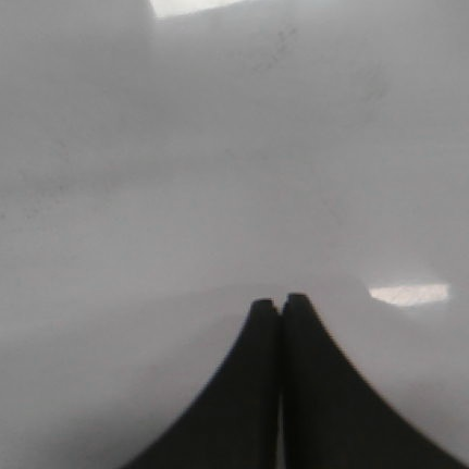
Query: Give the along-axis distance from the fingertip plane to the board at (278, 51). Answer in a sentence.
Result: Only counting the approach direction, the board at (278, 51) is forward of the fingertip plane by 0.049 m.
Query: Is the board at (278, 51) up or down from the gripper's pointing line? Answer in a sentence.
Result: In the tool frame, pointing straight at the board at (278, 51) requires the gripper to move up.
